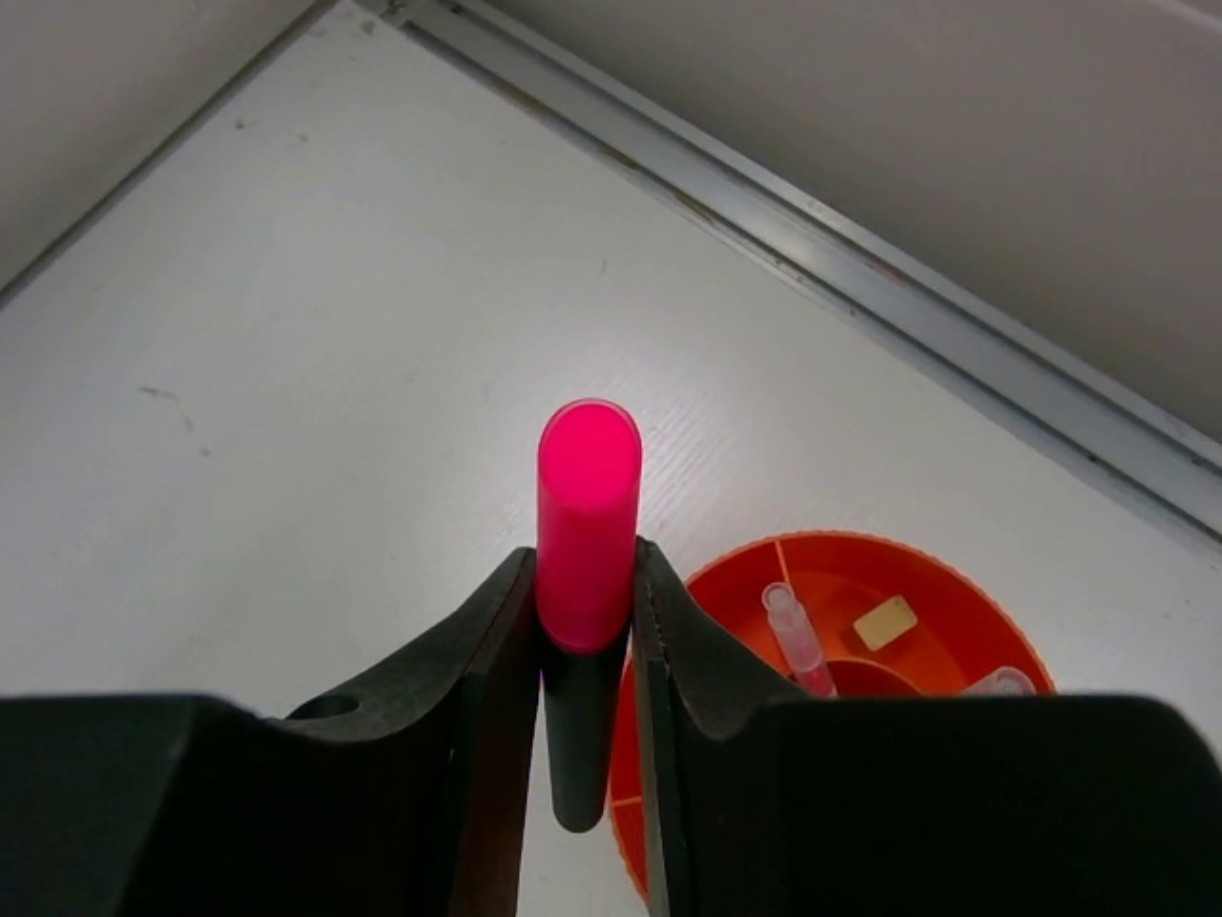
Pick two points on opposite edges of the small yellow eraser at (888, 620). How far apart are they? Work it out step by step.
Actual size ≈ 2.2 cm
Edge pixels: (860, 639), (910, 607)
Size in pixels = sqrt((910 - 860)^2 + (639 - 607)^2) = 59 px
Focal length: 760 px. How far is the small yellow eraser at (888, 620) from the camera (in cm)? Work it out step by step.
Distance = focal length * actual size / size in pixels = 760 * 2.2 / 59 = 28.3 cm
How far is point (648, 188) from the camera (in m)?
0.425
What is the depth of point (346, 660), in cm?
35.8
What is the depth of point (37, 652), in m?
0.374
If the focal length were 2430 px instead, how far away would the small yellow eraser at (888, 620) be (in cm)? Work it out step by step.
Distance = focal length * actual size / size in pixels = 2430 * 2.2 / 59 = 90.6 cm
